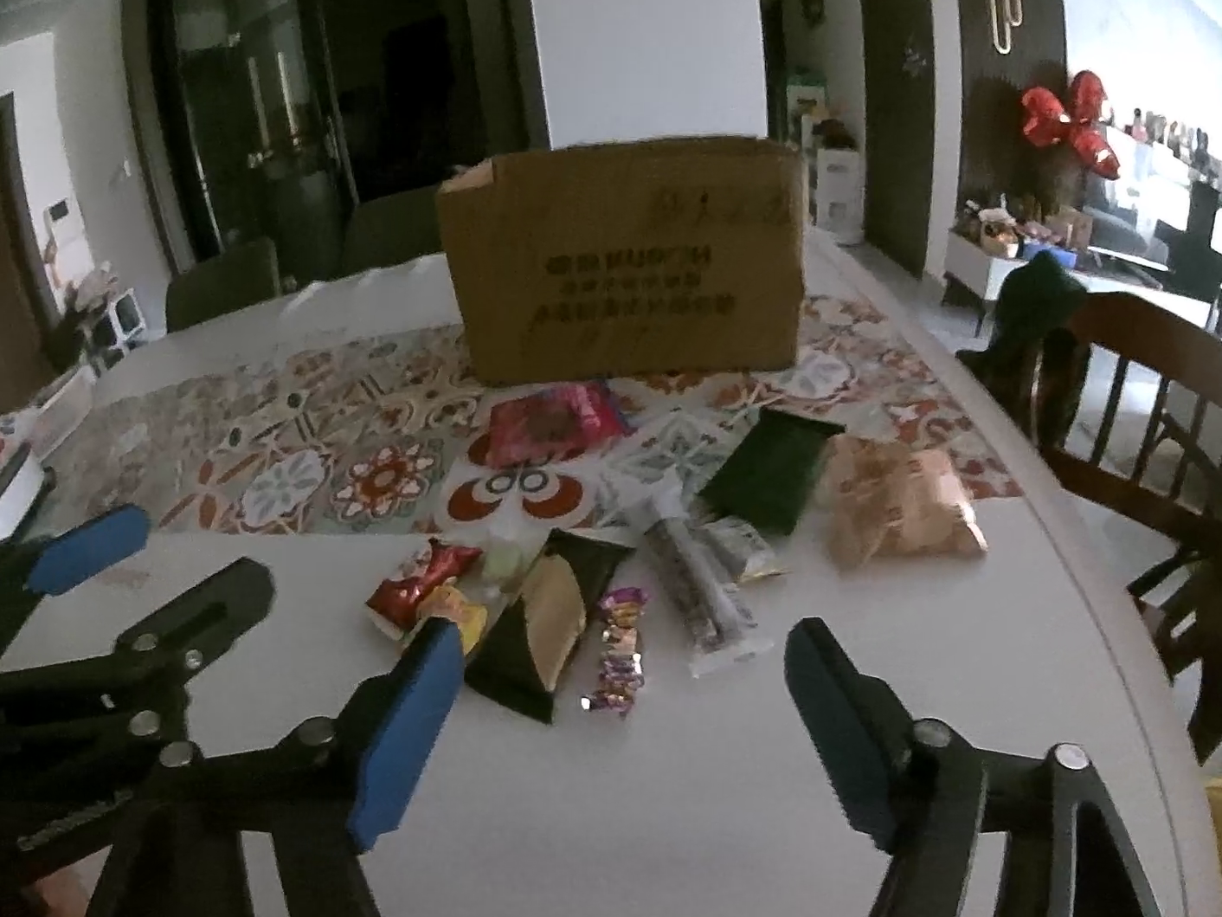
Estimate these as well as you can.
Which one is more distant from the lens: the pink packet @ (550,421) or the black-and-tan pouch?
the pink packet
What would the pink packet @ (550,421) measure tip to tip?
about 0.080 m
Find which of the open cardboard box and the purple candy lies farther from the camera.
the open cardboard box
Estimate depth: the red packet @ (416,577).
about 0.219 m
From the camera, how far is the tan bag?
about 0.207 m
Quick check: the pink packet @ (550,421) wider than 0.09 m?
no
